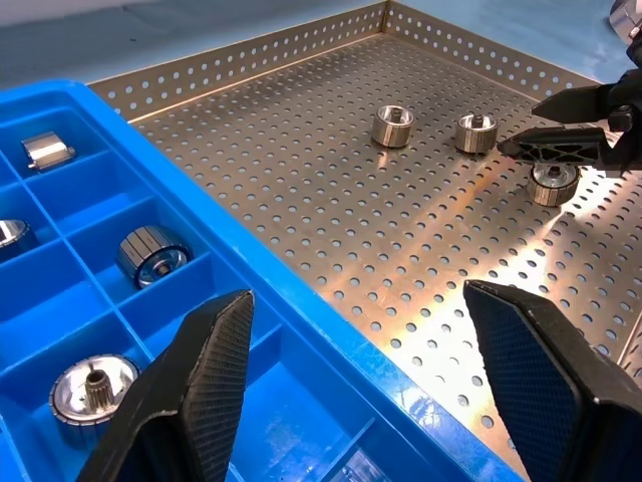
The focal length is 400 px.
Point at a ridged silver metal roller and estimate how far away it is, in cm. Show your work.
Position in the image: (475, 133)
Edge pixels: (455, 133), (497, 133)
Size in the image = 497 - 455 = 42 px
Real size ≈ 3.8 cm
Distance from the camera = focal length × real size / size in the image = 400 × 3.8 / 42 = 36.2 cm
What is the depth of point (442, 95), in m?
0.438
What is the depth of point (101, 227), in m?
0.226
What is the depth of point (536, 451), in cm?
7.3
